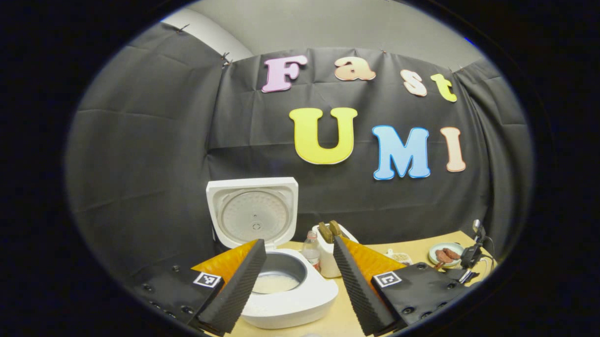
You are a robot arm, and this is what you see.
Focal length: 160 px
Is the camera more than 50 cm away from point 357,138? Return a boolean.
true
Tell me: point 393,152 or the bottle at 311,251, which is nearer the camera?
bottle at 311,251
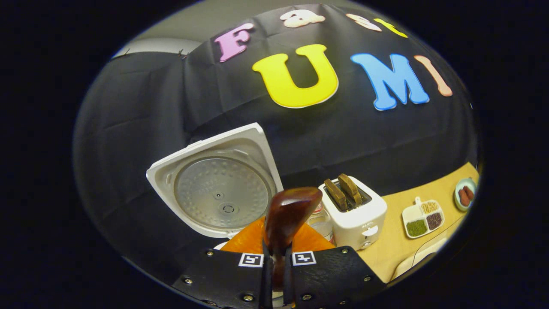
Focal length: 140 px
Is the camera more than 16 cm away from the white toaster at 354,215? Return a boolean.
true
Tell me: the wooden spoon at 289,216 or the cooker lid at 218,189, which is nearer the camera?
wooden spoon
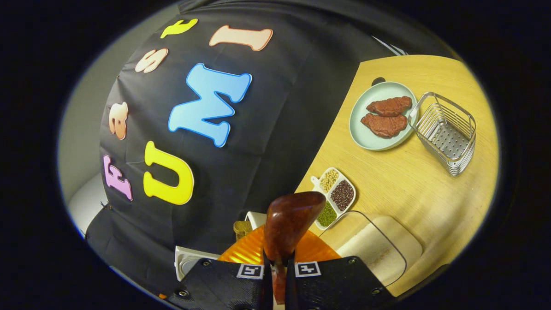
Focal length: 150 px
Is the camera more than 14 cm away from the dark wooden spoon at 294,218? Return a boolean.
false
Tell me: point 198,199 or the pale green plate at 364,130, which is nearer the camera?
pale green plate at 364,130
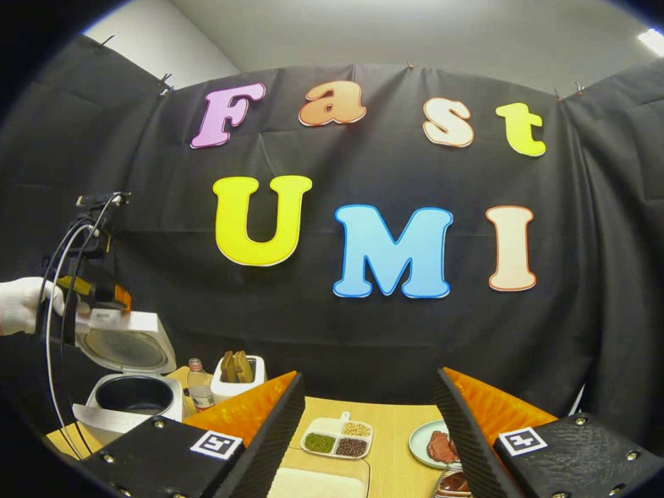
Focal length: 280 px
Is the camera more than 100 cm away from point 317,251? Return a boolean.
false
